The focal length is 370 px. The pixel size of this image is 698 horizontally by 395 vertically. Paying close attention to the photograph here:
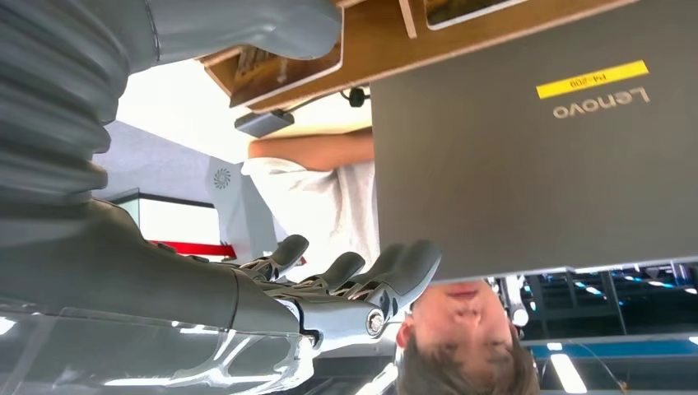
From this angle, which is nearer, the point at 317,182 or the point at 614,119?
the point at 614,119

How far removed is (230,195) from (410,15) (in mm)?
1484

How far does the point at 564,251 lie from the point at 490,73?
0.157m

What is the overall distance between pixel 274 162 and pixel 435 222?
350mm

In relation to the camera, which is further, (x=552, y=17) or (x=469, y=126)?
(x=469, y=126)

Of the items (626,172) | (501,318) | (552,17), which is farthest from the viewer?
(501,318)

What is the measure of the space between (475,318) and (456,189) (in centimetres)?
29.5

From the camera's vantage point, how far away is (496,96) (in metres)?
0.300

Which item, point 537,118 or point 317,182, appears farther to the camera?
point 317,182

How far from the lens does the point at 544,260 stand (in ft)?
0.806

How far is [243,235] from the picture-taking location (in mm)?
1504

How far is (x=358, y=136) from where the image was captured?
2.005 feet

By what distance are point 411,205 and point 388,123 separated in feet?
0.272

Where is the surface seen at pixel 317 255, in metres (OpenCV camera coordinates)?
(-0.052, 0.095, 0.587)

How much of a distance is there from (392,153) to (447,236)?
8.9 cm

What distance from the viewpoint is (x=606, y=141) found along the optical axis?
25.6 centimetres

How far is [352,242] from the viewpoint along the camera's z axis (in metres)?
0.585

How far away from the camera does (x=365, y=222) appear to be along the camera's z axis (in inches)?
23.62

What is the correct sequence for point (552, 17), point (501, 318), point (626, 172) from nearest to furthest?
point (552, 17) → point (626, 172) → point (501, 318)

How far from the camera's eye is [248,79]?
0.161m

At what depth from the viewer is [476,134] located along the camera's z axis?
296 mm

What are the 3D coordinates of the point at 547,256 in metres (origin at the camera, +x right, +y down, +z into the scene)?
(0.133, 0.041, 0.246)

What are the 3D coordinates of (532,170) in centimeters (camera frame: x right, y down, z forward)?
(13.4, -1.8, 26.9)
